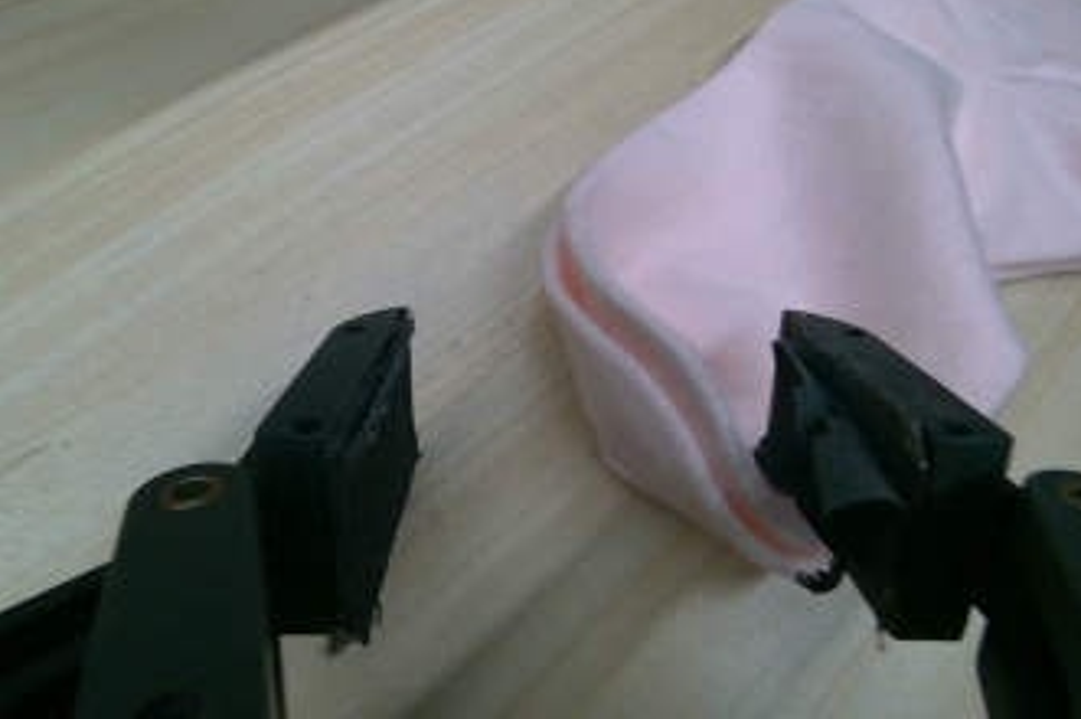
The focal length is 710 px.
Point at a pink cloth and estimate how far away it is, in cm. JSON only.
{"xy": [929, 151], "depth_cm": 12.6}
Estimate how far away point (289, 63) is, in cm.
14.6
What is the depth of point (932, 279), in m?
0.12
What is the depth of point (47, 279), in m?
0.12
